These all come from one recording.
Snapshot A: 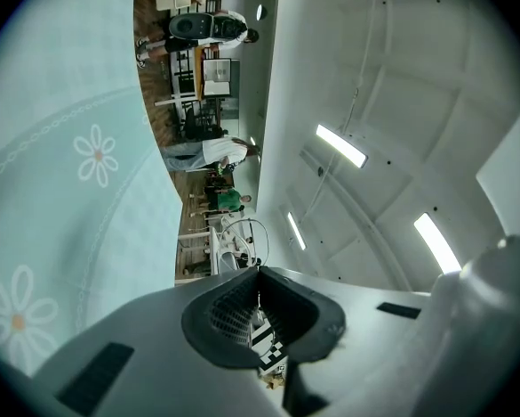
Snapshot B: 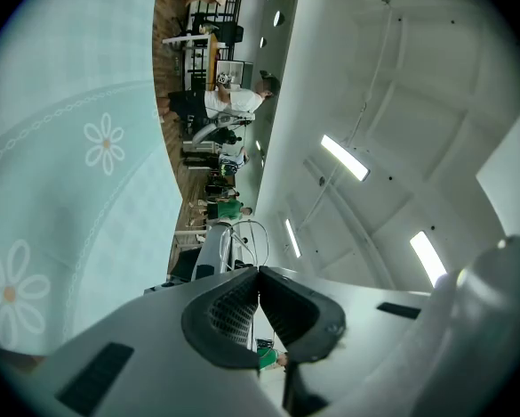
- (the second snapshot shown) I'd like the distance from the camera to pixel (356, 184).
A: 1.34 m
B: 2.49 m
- B
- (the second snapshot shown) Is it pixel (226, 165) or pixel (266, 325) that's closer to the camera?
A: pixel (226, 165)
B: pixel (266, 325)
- A
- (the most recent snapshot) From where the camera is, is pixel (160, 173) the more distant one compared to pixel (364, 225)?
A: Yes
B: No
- B
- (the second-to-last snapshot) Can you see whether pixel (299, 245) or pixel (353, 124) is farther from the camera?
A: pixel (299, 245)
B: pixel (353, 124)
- A
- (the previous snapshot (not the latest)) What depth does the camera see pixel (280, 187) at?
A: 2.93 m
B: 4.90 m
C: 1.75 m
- B
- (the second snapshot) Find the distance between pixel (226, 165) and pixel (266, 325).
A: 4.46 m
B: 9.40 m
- A
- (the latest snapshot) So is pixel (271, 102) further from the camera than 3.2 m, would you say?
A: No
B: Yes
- B
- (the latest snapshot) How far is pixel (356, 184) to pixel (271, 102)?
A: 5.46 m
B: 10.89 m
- A
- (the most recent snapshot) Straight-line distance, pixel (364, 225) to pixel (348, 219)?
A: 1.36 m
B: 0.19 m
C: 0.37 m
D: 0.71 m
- C
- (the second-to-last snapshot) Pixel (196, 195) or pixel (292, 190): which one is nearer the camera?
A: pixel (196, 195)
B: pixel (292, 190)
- A
